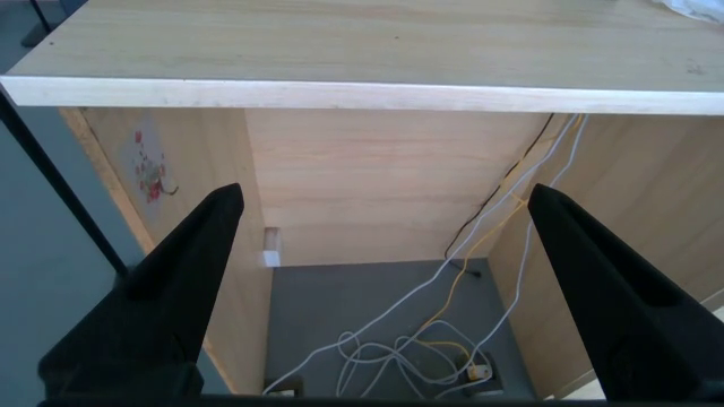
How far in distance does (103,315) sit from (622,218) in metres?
0.868

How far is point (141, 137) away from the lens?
30.8cm

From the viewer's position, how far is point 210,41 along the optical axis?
236 millimetres

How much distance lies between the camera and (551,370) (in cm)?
96.7

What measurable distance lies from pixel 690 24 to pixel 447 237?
0.879 meters

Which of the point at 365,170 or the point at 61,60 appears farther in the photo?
the point at 365,170

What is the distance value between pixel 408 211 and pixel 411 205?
27 millimetres

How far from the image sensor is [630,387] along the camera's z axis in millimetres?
85

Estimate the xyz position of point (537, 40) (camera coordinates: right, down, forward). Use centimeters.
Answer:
(12.7, -12.4, 27.4)

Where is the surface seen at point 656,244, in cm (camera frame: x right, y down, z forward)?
(52.2, 6.0, 67.4)

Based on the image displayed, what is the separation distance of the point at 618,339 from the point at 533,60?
216 mm

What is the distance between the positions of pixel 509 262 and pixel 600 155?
444mm

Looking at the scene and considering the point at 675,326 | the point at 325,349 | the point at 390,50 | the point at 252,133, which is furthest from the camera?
the point at 325,349

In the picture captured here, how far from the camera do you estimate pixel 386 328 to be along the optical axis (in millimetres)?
1095

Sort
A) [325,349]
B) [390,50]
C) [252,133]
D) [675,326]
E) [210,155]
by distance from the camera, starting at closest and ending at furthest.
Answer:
[675,326]
[390,50]
[210,155]
[252,133]
[325,349]

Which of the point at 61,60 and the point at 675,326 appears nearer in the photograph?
the point at 675,326

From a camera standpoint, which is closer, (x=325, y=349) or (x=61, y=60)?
(x=61, y=60)

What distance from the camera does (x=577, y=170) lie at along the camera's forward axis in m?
0.850

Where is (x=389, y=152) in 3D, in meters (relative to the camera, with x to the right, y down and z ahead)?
(0.064, -0.138, 0.891)

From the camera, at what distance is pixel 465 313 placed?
3.752 ft

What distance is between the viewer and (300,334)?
1.061 meters

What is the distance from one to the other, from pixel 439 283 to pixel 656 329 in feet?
3.770

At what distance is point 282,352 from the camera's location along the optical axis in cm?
102.8
